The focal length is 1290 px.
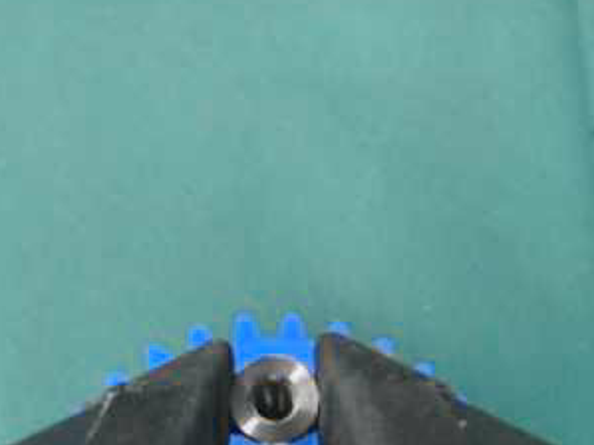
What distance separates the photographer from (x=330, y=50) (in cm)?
29.2

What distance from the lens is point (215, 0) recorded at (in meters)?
0.294

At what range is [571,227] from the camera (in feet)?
0.924

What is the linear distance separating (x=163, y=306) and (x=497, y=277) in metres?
0.071

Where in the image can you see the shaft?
(273, 412)

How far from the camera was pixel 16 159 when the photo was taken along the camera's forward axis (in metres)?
0.278

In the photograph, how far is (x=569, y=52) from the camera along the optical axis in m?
0.296

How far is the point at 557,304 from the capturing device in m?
0.275

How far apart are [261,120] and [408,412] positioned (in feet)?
0.567

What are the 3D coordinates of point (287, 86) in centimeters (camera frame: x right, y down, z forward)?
(-0.2, -3.0, 28.8)

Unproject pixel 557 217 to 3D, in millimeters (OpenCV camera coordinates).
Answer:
(56, -1, 282)

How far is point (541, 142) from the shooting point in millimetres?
288

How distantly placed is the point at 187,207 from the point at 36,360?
0.046 m

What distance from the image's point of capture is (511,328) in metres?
0.273

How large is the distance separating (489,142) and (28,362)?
111 millimetres
